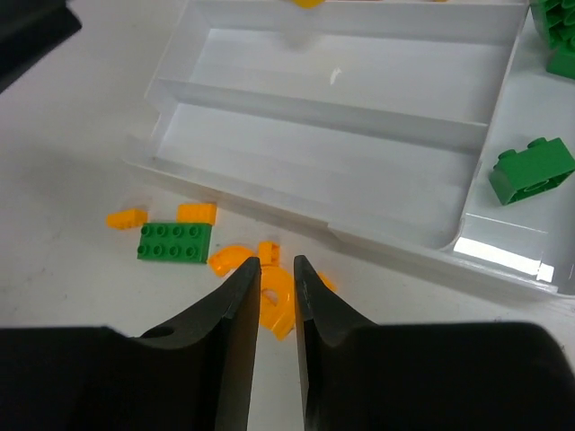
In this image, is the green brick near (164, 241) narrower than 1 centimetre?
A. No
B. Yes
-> A
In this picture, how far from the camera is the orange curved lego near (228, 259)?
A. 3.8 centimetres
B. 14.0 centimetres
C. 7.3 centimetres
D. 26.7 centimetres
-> D
